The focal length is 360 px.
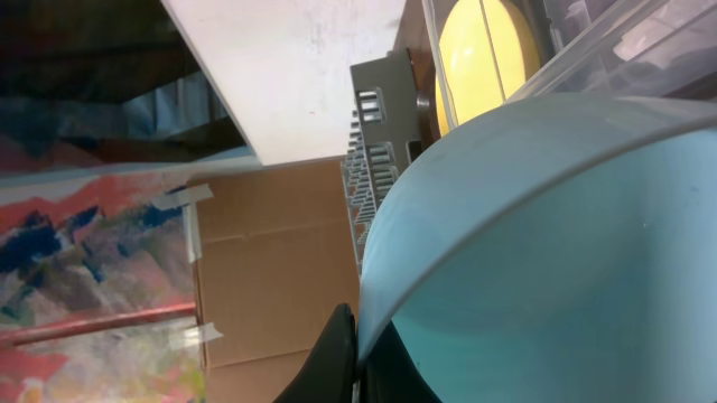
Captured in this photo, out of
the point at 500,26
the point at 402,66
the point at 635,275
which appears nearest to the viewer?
the point at 635,275

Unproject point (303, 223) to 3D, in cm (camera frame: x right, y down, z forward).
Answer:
(-17.1, 7.7, 119.5)

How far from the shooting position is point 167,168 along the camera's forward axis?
1.215 m

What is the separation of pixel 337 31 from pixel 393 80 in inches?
5.43

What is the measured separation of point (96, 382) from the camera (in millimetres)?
1119

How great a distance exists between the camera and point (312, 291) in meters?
1.156

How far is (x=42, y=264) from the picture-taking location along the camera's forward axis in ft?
3.784

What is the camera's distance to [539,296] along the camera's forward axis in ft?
0.485

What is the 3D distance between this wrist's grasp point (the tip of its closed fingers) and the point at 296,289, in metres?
1.105

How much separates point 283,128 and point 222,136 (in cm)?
24.8

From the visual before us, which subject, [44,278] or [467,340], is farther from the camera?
[44,278]

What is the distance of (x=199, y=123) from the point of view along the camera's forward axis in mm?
1018

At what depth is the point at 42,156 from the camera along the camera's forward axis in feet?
3.786

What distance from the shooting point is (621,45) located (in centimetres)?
19.2

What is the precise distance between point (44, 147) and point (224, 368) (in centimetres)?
89.9

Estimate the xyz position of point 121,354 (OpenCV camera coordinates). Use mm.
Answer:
(-734, 486, 1132)

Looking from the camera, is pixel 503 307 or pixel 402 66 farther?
pixel 402 66

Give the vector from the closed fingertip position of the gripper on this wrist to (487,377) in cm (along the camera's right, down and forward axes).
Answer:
(5.3, 3.7, 5.0)

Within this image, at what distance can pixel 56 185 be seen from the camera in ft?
3.913

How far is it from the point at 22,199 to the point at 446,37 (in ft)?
4.711

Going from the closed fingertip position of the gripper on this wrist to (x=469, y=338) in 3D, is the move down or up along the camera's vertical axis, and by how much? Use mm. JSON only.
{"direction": "down", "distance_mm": 22}

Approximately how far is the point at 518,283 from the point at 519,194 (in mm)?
99

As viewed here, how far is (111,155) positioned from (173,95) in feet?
1.413

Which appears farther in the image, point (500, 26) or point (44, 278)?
point (44, 278)

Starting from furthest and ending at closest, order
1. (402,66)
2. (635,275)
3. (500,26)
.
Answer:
(402,66)
(500,26)
(635,275)

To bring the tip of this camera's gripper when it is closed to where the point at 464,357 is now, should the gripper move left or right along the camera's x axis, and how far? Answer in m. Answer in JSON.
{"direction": "right", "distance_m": 0.045}

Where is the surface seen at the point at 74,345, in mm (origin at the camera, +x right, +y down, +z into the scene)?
(-881, 456, 1129)
